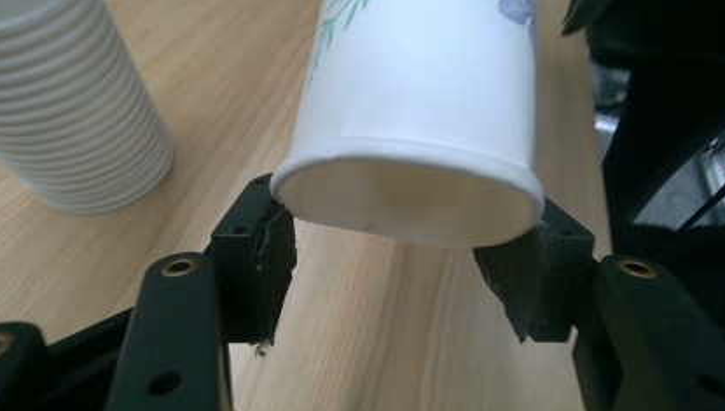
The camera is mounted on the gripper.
nearest pick (the surface at (103, 133), the surface at (580, 91)): The surface at (103, 133).
the surface at (580, 202) observed depth: 22.5 cm.
Distance (the surface at (103, 133), the surface at (580, 202)): 25.4 cm.
the surface at (353, 56) camera range: 7.2 cm.
the surface at (266, 385) vs the surface at (687, 16) farther: The surface at (687, 16).
the surface at (563, 14) camera distance: 34.9 cm.
